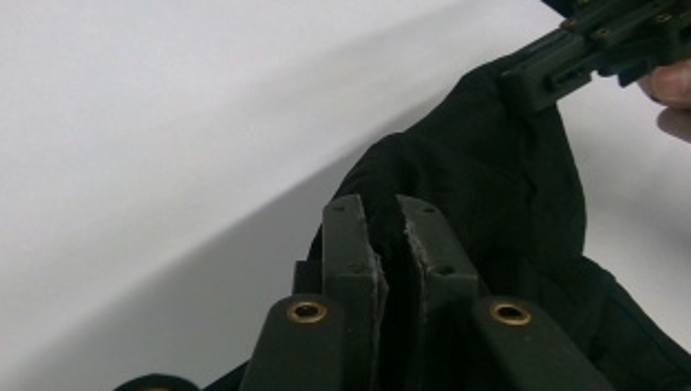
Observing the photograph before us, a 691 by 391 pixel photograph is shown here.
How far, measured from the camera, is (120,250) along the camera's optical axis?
192 millimetres

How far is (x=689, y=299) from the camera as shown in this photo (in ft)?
0.95

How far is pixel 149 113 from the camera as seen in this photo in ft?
0.79

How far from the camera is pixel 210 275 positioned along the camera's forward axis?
197 mm

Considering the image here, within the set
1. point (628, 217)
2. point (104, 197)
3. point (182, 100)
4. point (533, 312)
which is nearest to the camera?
point (533, 312)

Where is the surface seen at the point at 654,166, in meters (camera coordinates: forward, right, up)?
(0.371, 0.237, 0.022)

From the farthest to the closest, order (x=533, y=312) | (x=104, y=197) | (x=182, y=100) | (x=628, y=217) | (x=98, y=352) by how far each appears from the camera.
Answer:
1. (x=628, y=217)
2. (x=182, y=100)
3. (x=104, y=197)
4. (x=98, y=352)
5. (x=533, y=312)

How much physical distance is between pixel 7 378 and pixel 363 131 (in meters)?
0.21

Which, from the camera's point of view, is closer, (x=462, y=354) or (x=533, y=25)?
(x=462, y=354)

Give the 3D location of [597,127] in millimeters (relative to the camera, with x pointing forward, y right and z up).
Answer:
(378, 196, 53)

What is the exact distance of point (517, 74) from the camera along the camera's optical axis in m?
0.22

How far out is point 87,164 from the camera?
212mm

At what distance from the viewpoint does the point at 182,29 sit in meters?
0.29

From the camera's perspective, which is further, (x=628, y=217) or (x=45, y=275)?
(x=628, y=217)

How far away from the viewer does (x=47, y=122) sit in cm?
21.8

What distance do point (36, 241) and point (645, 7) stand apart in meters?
0.28

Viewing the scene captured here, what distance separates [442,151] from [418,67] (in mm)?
174

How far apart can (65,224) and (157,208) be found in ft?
0.12

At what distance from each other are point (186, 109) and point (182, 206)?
2.50 inches

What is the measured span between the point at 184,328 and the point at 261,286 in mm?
36

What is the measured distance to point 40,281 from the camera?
0.17m

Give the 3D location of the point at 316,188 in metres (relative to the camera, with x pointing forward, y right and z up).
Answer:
(0.248, -0.015, 0.003)

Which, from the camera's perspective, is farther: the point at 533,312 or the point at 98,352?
the point at 98,352
